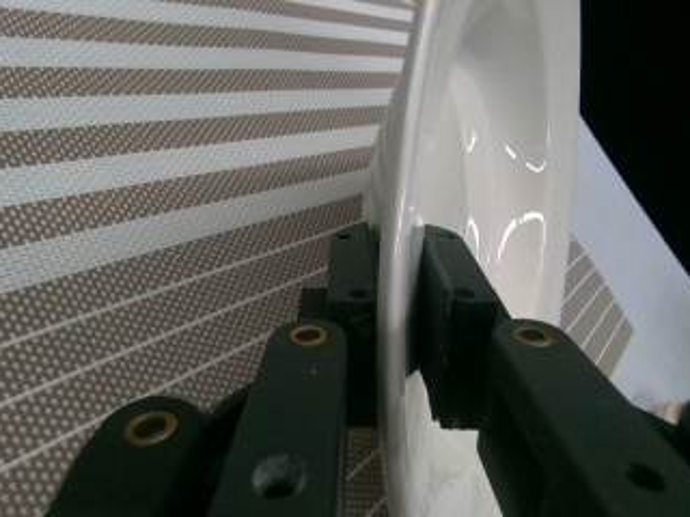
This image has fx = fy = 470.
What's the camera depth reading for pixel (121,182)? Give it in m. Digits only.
0.143

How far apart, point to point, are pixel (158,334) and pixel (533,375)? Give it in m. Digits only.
0.102

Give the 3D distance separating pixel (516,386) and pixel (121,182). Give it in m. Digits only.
0.128

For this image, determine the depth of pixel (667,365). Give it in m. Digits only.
0.335

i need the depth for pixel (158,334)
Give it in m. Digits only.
0.130

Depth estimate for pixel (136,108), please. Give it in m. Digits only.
0.158

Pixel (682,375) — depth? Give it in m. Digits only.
0.342

